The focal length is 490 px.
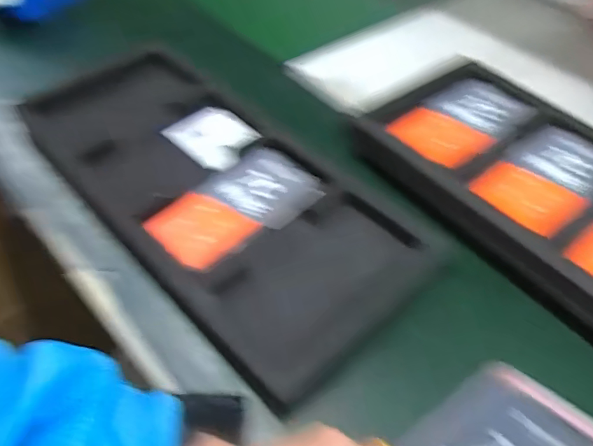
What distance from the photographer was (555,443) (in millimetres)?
248

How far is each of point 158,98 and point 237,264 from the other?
0.267 m

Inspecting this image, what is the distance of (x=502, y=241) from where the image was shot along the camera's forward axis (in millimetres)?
466

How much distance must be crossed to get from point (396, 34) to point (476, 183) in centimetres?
32.2

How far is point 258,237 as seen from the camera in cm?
49.2

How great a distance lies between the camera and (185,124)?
23.59 inches

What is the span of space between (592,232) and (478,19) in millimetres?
512

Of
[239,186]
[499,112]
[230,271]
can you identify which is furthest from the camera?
[499,112]

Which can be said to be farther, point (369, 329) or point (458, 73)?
point (458, 73)

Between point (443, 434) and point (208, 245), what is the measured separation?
0.279 m

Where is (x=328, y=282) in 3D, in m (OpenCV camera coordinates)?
(0.029, 0.054, 0.449)

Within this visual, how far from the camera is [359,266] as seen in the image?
18.04 inches

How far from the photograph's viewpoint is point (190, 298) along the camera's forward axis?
1.445 feet

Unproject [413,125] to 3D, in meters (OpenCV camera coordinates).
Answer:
(0.135, -0.112, 0.571)

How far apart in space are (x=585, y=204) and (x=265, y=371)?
1.195ft

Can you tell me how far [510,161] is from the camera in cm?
53.4

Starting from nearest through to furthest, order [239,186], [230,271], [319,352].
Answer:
[319,352], [230,271], [239,186]

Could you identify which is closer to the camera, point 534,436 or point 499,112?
point 534,436

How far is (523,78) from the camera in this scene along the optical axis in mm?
659

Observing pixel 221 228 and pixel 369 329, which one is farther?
pixel 221 228

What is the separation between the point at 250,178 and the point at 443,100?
0.261 metres

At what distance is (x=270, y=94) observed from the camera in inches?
27.45

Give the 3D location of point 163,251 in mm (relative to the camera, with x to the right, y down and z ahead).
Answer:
(-127, 27, 471)
